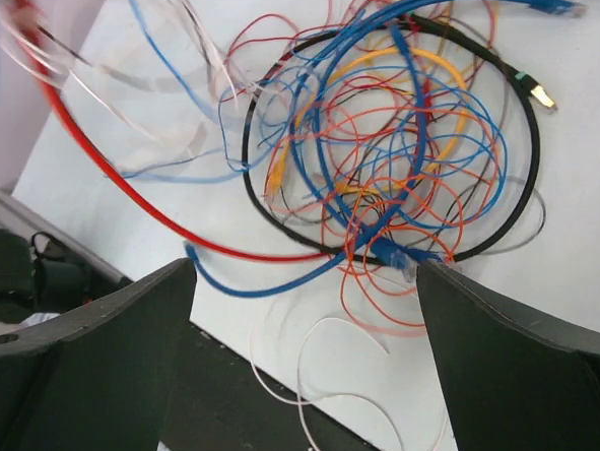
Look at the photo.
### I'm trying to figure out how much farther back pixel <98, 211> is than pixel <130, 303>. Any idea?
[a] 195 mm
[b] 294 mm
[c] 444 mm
c

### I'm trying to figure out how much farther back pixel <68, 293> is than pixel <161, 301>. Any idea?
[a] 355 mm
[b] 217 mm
a

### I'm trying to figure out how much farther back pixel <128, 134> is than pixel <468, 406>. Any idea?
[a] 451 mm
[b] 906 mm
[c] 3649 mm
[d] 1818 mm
a

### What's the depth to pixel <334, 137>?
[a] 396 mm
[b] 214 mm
a

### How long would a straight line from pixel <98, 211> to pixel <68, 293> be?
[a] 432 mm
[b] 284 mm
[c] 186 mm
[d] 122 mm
d

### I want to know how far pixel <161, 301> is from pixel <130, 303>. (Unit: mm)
17 mm

